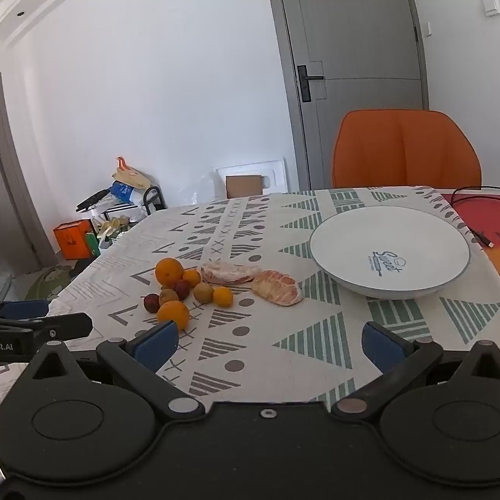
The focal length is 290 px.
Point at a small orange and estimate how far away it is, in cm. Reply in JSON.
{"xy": [169, 271], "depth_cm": 37.0}
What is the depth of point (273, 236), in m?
0.460
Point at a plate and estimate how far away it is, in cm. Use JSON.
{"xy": [383, 252], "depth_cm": 37.0}
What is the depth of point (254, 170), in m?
1.800
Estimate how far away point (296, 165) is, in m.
1.760
